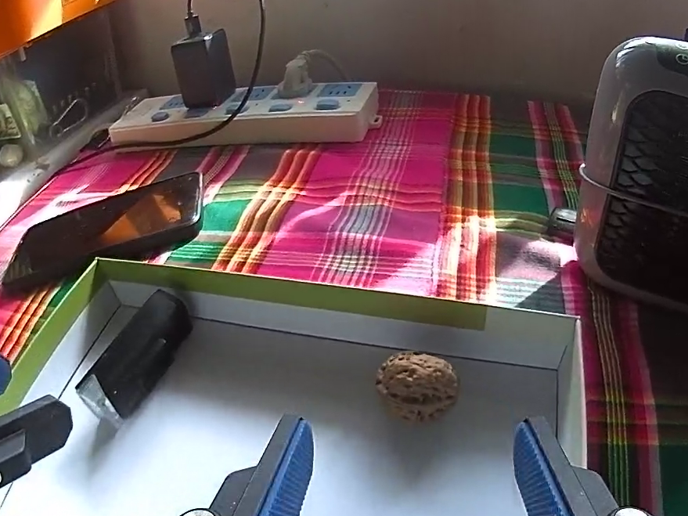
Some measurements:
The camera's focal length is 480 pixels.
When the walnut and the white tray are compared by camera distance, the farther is the white tray.
